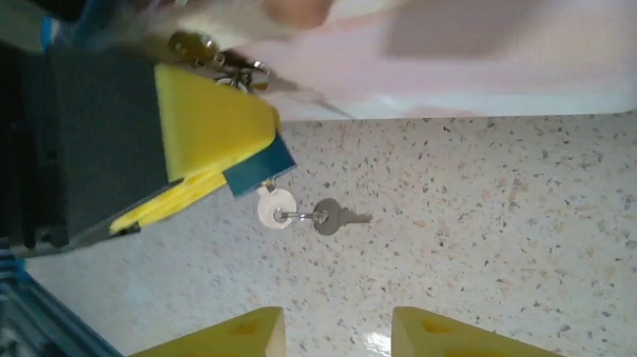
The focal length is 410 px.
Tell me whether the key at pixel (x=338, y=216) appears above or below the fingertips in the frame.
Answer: above
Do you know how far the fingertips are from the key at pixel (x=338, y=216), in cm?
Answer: 14.2 centimeters
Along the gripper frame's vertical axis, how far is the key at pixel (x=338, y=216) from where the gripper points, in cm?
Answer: down: 5.3 centimeters
